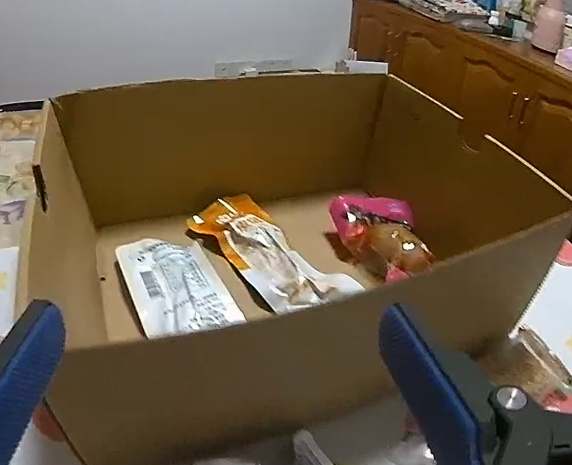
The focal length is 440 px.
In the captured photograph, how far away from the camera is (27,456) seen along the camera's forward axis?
7.66 inches

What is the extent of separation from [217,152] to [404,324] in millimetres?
290

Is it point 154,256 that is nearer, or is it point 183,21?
point 154,256

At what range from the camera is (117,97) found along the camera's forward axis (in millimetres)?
304

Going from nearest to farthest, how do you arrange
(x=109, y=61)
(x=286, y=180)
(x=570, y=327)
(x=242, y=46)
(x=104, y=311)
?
1. (x=104, y=311)
2. (x=570, y=327)
3. (x=286, y=180)
4. (x=109, y=61)
5. (x=242, y=46)

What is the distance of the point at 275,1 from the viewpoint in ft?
6.440

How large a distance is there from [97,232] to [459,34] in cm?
164.7

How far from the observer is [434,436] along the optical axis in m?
0.083

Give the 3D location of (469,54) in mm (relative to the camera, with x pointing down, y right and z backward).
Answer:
(-663, 741, -1514)

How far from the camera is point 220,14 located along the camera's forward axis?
189.4 centimetres

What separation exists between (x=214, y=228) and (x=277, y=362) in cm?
20.1

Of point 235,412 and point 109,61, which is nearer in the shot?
point 235,412

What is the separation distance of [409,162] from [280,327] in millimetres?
273

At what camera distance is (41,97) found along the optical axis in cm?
175.9

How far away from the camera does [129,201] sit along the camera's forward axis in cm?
35.8

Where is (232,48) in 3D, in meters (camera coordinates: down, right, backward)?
(-0.906, -0.251, -2.029)

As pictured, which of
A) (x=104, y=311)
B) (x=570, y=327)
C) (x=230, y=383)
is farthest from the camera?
(x=570, y=327)

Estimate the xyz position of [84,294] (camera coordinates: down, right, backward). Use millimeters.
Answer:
(40, -119, -244)

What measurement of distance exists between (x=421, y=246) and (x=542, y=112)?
4.215ft

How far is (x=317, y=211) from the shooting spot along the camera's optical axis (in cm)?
41.6

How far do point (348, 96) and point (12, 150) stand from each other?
0.932 meters

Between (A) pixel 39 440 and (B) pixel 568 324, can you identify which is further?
(B) pixel 568 324

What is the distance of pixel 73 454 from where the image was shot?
0.668 feet
